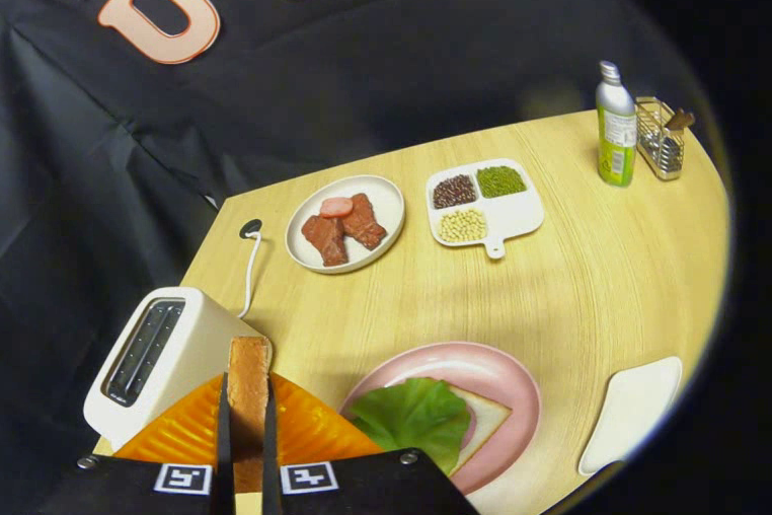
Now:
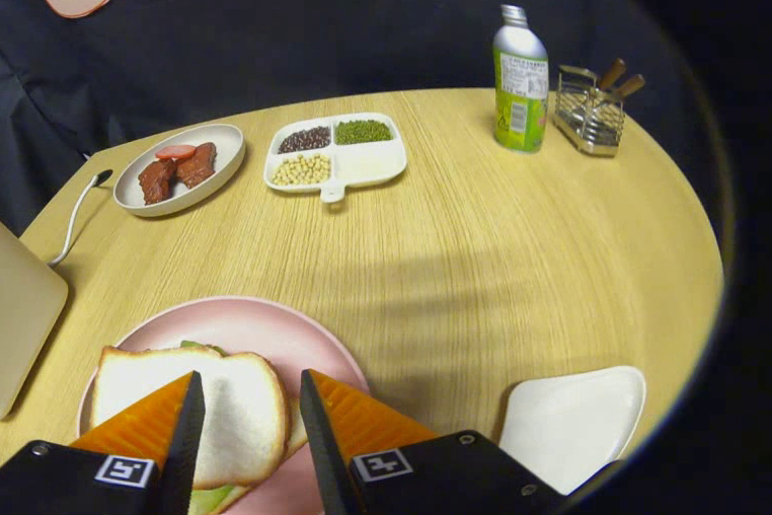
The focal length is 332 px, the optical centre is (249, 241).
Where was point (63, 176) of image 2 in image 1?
[196, 223]
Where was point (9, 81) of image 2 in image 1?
[115, 132]
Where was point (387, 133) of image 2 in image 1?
[521, 181]
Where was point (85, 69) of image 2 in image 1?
[197, 116]
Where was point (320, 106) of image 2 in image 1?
[449, 148]
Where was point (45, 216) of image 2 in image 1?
[200, 268]
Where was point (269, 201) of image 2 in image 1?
[440, 254]
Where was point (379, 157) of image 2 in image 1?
[522, 209]
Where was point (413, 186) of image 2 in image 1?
[548, 230]
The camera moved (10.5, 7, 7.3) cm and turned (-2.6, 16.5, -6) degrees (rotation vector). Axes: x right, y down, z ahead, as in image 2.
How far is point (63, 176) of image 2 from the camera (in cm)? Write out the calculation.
Same point in image 1: (196, 223)
Lens distortion: too large to triangulate
Estimated depth ≈ 96.5 cm
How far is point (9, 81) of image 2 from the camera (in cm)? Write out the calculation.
Same point in image 1: (115, 132)
Lens distortion: too large to triangulate
Estimated depth ≈ 72.0 cm
